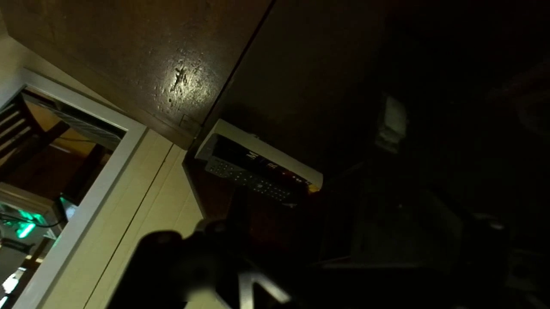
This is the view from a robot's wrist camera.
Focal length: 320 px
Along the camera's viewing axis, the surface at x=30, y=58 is 1017 millimetres out.
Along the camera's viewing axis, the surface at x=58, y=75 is 1032 millimetres out.
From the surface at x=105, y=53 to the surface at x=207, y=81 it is 157 millimetres.
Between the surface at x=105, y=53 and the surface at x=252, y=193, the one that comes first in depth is the surface at x=105, y=53.
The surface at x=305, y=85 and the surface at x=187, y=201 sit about 792 millimetres from each other.
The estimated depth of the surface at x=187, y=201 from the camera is 1053 millimetres.
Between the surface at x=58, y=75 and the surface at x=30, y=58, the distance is 96 millimetres.
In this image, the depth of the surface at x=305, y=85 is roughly 373 millimetres.
